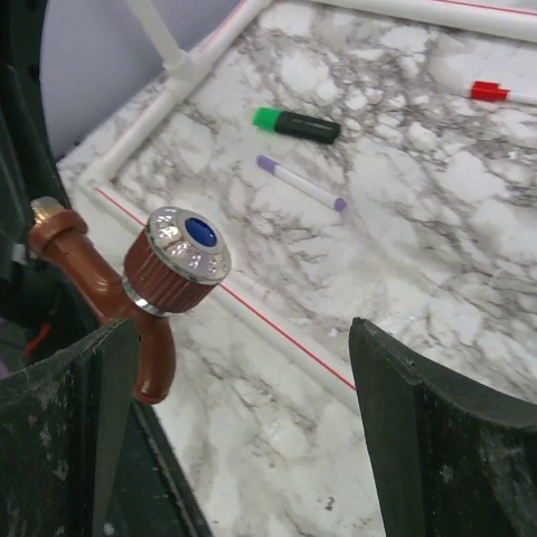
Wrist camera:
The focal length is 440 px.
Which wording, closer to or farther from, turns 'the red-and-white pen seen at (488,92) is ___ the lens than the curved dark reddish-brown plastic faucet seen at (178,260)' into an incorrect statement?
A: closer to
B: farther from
A
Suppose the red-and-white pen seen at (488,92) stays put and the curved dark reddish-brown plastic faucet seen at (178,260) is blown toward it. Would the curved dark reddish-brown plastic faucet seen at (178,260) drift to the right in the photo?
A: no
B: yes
B
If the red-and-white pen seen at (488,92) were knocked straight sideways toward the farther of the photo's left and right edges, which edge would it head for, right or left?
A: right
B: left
B
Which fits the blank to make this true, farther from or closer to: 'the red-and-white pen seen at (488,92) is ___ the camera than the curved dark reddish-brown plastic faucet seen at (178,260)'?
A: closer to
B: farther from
B
